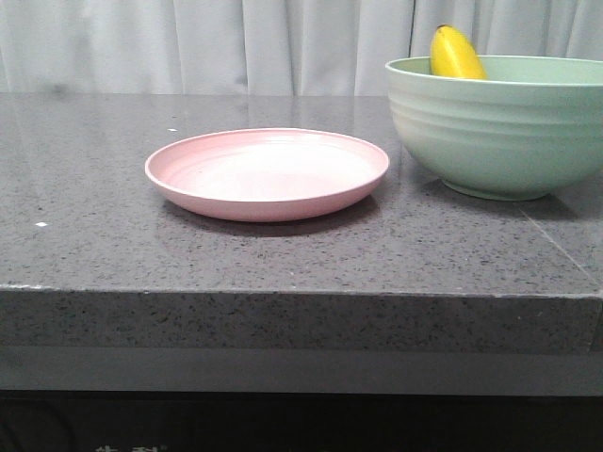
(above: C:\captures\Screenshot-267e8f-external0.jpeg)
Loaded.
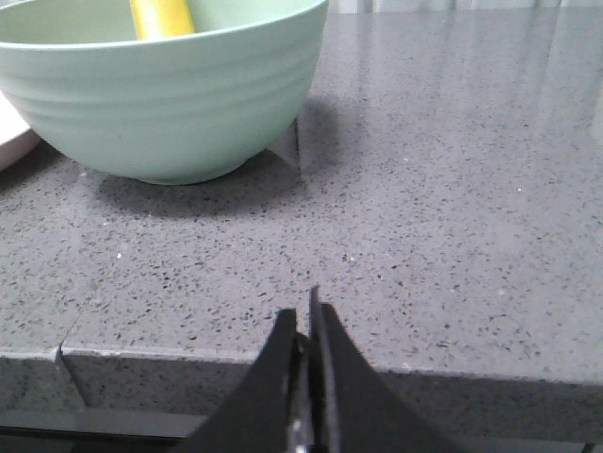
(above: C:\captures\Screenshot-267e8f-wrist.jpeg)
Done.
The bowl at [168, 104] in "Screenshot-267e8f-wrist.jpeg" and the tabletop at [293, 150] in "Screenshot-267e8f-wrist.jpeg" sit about 12.4 centimeters from each other.
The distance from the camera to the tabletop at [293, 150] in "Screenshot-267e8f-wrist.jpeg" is 32.0 centimeters.
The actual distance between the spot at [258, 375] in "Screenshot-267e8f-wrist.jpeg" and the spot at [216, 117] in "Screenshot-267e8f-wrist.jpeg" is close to 16.3 centimeters.
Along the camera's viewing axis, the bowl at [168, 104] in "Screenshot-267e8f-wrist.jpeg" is 20.9 centimeters out.
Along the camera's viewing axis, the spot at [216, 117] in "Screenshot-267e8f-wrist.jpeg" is 22.3 centimeters out.
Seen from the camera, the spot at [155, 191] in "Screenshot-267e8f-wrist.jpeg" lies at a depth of 28.2 centimeters.
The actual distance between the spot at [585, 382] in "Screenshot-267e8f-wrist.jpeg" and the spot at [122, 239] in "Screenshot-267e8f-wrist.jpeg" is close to 21.2 centimeters.
